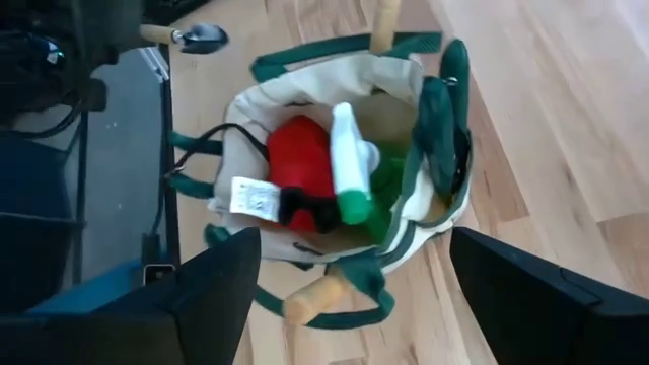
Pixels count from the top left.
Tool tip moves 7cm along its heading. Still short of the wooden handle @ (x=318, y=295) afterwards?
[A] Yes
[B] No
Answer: [B] No
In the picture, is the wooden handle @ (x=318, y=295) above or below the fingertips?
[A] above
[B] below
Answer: [B] below
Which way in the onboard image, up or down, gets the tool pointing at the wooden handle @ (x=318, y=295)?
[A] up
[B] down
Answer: [B] down
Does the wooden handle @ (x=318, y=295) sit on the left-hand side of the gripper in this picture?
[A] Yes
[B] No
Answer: [A] Yes
